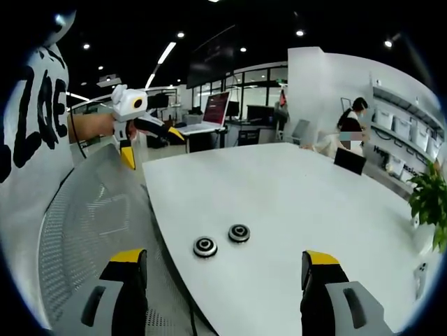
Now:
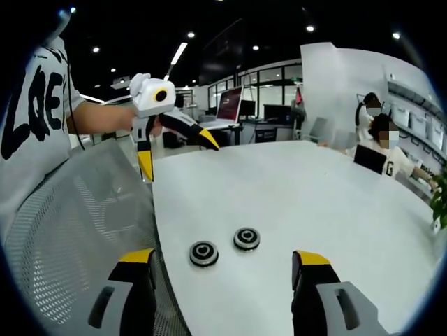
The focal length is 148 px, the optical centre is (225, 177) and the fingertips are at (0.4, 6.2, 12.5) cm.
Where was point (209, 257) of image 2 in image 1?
[210, 249]
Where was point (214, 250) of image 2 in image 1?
[213, 244]
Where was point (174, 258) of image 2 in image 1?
[178, 251]
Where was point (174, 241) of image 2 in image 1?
[177, 237]
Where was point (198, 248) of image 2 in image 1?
[201, 242]
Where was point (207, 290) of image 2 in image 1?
[212, 276]
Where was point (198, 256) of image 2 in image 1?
[201, 249]
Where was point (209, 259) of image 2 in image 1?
[210, 251]
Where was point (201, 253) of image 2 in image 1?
[203, 246]
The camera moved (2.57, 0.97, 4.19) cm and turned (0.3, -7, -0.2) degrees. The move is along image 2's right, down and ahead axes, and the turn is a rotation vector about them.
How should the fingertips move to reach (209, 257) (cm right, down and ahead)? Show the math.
Same point in image 1: (210, 249)
Lens distortion: large, but it has little effect on this depth
With the camera's turn undone = (210, 249) rotated by (-0.3, 7, 0.2) degrees = (228, 250)
Parallax in x = 228 - 209 = 19 px
Pixels from centre = 228 - 225 = 3 px
Depth = (focal length · move right - pixels from centre · move ahead) / parallax = (148 · 2.57 - 3 · 4.19) / 19 = (380.36 - 12.57) / 19 = 367.79 / 19 = 19.4 cm
Right of the camera ≈ -2.3 cm
Down from the camera ≈ 11.7 cm
From the fingertips = (right, down, depth) - fingertips = (-2.3, 11.7, 19.4) - (0.4, 6.2, 12.5) = (-2.7, 5.5, 6.9) cm
Between the fingers? no
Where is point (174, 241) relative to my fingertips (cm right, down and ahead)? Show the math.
Same point in image 1: (177, 237)
Lens distortion: large, but it has little effect on this depth
With the camera's turn undone = (177, 237) rotated by (-0.3, 7, 0.2) degrees = (196, 236)
Parallax in x = 196 - 174 = 22 px
Pixels from centre = 196 - 225 = -29 px
Depth = (focal length · move right - pixels from centre · move ahead) / parallax = (148 · 2.57 - (-29) · 4.19) / 22 = (380.36 - (-121.51)) / 22 = 501.87 / 22 = 22.8 cm
Right of the camera ≈ -8.6 cm
Down from the camera ≈ 11.0 cm
From the fingertips = (right, down, depth) - fingertips = (-8.6, 11.0, 22.8) - (0.4, 6.2, 12.5) = (-9.0, 4.8, 10.3) cm
Between the fingers? no
